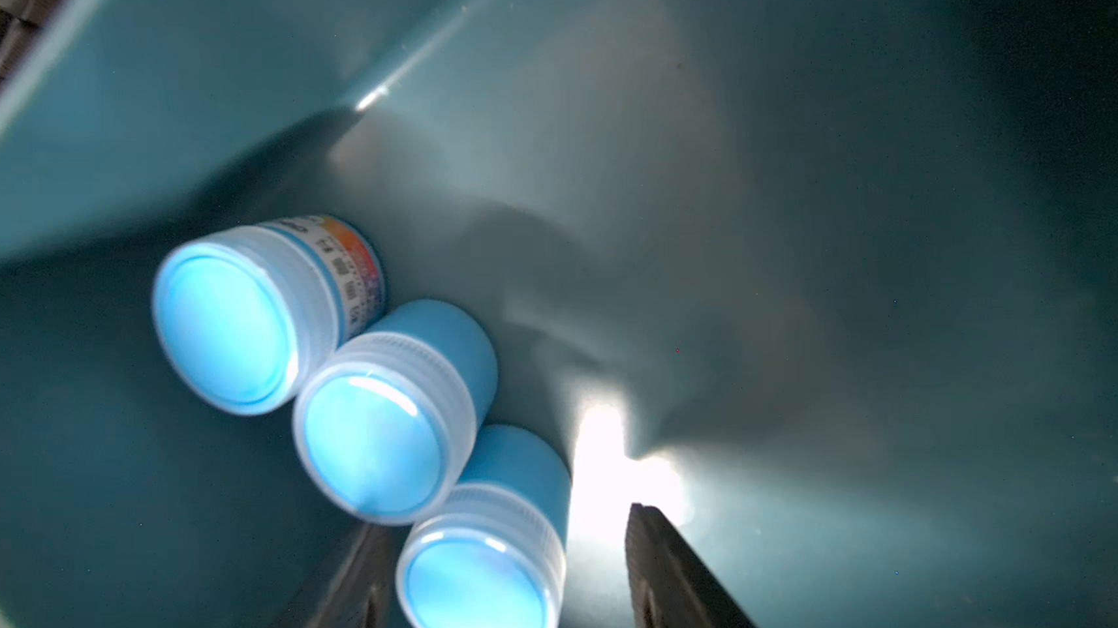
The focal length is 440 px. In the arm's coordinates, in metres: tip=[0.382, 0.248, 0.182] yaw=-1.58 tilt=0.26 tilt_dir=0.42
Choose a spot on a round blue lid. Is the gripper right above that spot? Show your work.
Round blue lid: pixel (482, 600)
Going straight down, the gripper lands at: (514, 536)
Error right in the image: about -0.006 m
Error up in the image: about -0.009 m
Image right, in the arm's axes = (cos(yaw), sin(yaw)) = (cos(-1.58), sin(-1.58)) = (-0.009, -1.000)
Image up, in the arm's axes = (-sin(yaw), cos(yaw)) = (1.000, -0.009)
Move = error right * image right + error up * image up = -0.006 * (-0.009, -1.000) + (-0.009) * (1.000, -0.009) = (-0.009, 0.006) m
Goal = tip + move = (0.382, 0.248) + (-0.009, 0.006) = (0.373, 0.254) m
Length of the move = sqrt((-0.009)^2 + 0.006^2) = 0.011 m
Lined up (within 0.02 m)? 0.011 < 0.02, so yes
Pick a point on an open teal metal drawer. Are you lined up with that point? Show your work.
Open teal metal drawer: pixel (789, 173)
Going straight down, the gripper lands at: (514, 536)
Error right in the image: about 0.054 m
Error up in the image: about 0.072 m
Image right, in the arm's axes = (cos(yaw), sin(yaw)) = (cos(-1.58), sin(-1.58)) = (-0.009, -1.000)
Image up, in the arm's axes = (-sin(yaw), cos(yaw)) = (1.000, -0.009)
Move = error right * image right + error up * image up = 0.054 * (-0.009, -1.000) + 0.072 * (1.000, -0.009) = (0.072, -0.055) m
Goal = tip + move = (0.382, 0.248) + (0.072, -0.055) = (0.454, 0.193) m
Length of the move = sqrt(0.072^2 + (-0.055)^2) = 0.091 m
Lined up (within 0.02 m)? 0.091 >= 0.02, so no
